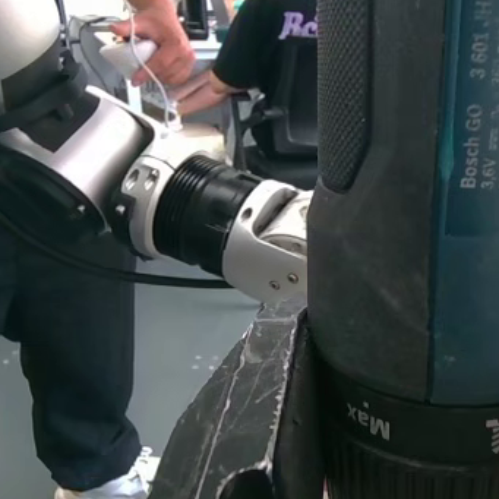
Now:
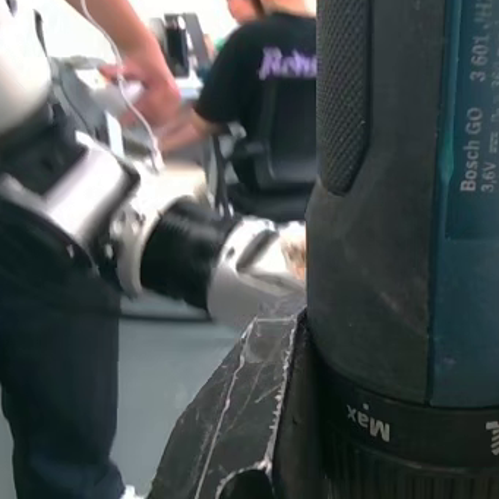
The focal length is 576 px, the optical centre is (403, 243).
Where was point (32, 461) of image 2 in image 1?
[51, 418]
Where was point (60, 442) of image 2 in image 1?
[77, 400]
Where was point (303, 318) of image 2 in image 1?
on the gripper
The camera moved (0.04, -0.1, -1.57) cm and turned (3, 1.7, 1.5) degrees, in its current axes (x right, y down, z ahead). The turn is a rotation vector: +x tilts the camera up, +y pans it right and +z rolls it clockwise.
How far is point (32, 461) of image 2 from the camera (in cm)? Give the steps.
In image 1: (51, 418)
Lens distortion: too large to triangulate
Estimated depth ~ 82.2 cm
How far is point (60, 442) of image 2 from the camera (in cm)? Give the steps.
In image 1: (77, 400)
Lens distortion: too large to triangulate
Estimated depth ~ 82.1 cm
